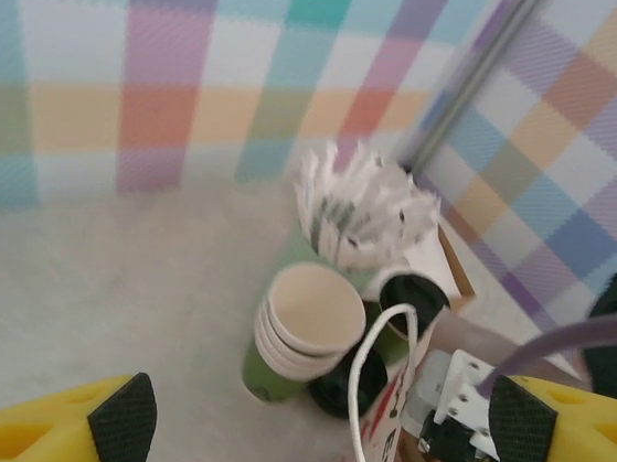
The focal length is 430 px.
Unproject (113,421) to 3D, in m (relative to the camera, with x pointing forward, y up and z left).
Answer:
(0.077, -0.034, 0.035)

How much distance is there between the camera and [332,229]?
0.374m

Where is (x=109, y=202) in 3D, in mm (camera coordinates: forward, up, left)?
(570, 37, 259)

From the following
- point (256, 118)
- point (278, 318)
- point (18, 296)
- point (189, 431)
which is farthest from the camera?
point (256, 118)

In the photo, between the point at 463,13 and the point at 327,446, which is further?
the point at 463,13

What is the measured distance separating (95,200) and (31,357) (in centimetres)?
22.0

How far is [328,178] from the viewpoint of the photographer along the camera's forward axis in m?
0.457

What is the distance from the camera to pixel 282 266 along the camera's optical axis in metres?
0.470

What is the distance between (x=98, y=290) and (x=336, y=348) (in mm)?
287

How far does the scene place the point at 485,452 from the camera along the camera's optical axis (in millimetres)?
177

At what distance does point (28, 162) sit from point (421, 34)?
558mm

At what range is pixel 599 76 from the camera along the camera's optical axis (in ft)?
2.129

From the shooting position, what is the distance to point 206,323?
0.504 meters

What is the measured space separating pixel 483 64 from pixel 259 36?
45.2 centimetres

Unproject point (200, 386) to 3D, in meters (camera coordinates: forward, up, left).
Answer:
(0.452, -0.163, 0.113)

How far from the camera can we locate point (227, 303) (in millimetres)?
532

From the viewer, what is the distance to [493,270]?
84.2cm

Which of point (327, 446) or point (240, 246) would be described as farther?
point (240, 246)

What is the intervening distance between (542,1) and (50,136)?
2.445ft

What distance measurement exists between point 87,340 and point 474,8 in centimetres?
71.1

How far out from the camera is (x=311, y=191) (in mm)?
424

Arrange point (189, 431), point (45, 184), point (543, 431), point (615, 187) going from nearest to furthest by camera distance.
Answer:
point (543, 431)
point (189, 431)
point (45, 184)
point (615, 187)

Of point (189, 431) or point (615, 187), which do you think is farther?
point (615, 187)
